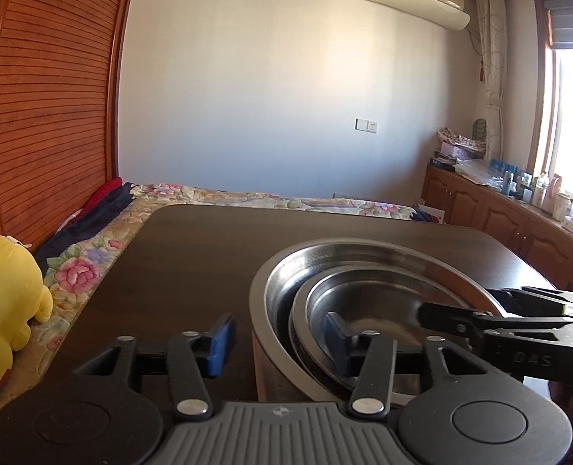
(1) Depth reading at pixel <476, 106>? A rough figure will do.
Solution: Roughly 6 feet.
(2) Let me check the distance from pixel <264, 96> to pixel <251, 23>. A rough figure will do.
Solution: Roughly 2 feet.
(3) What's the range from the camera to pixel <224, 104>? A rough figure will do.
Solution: Roughly 6 feet.
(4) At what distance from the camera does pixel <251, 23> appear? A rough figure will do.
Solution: Roughly 5 feet.
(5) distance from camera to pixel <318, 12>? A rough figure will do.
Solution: Roughly 5 feet.
